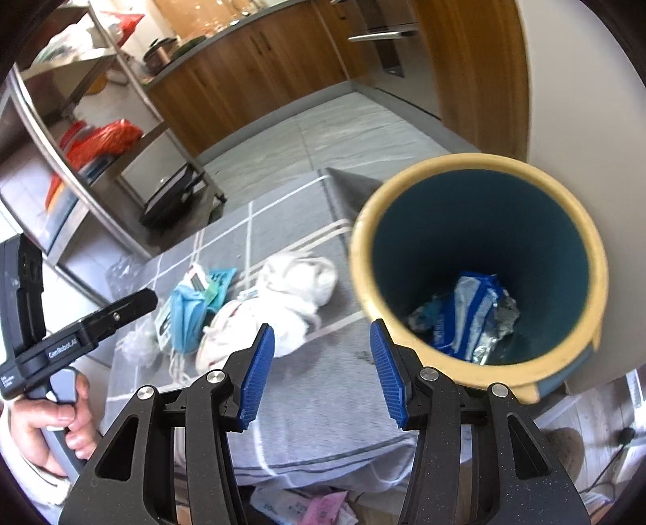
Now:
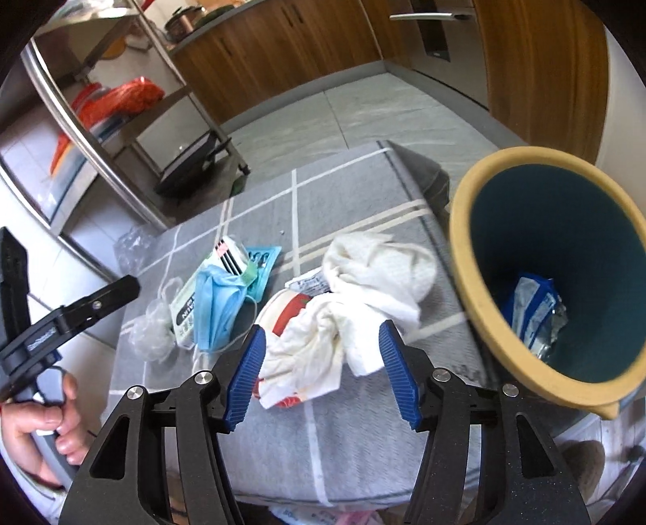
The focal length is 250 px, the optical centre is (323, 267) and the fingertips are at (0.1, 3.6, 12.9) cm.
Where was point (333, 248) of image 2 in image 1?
[266, 266]
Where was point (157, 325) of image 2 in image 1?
[145, 336]
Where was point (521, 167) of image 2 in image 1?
[438, 176]
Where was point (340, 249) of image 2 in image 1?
[269, 266]
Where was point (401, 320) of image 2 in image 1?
[308, 316]
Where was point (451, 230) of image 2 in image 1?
[352, 244]
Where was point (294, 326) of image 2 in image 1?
[230, 324]
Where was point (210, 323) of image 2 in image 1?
[182, 330]
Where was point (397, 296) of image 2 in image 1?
[303, 298]
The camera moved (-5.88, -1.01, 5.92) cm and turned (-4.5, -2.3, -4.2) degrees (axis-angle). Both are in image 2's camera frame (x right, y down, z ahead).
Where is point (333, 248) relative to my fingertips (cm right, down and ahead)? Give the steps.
In image 1: (266, 266)
Lens distortion: small
Corrected for the turn = (266, 266) rotated by (4.5, 2.3, 4.2) degrees = (277, 243)
Disparity in x = 277 − 333 = -56 px
Pixels from centre = 277 − 323 = -46 px
Depth = (focal length × move right − pixels from centre × move ahead) ÷ disparity = (250 × (-5.88) − (-46) × 5.92) ÷ (-56) = (-1470 − (-272.32)) ÷ (-56) = -1197.68 ÷ (-56) = 21.4 cm
Right of the camera = (x − centre x) × depth ÷ focal length = (333 − 323) × 21.4 ÷ 250 = 0.9 cm
Down from the camera = (y − centre y) × depth ÷ focal length = (248 − 267) × 21.4 ÷ 250 = -1.6 cm
From the fingertips = (right, down, depth) − fingertips = (0.9, -1.6, 21.4) − (0.1, 3.6, 12.9) = (0.8, -5.2, 8.5) cm
If I closed now, would that point be between the fingertips? no
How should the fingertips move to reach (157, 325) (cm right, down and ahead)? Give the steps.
In image 1: (145, 336)
Lens distortion: too large to triangulate
Depth by eye ≈ 25.2 cm
Right of the camera ≈ -20.5 cm
Down from the camera ≈ 7.2 cm
From the fingertips = (right, down, depth) − fingertips = (-20.5, 7.2, 25.2) − (0.1, 3.6, 12.9) = (-20.6, 3.6, 12.3) cm
If I closed now, would that point be between the fingertips? no
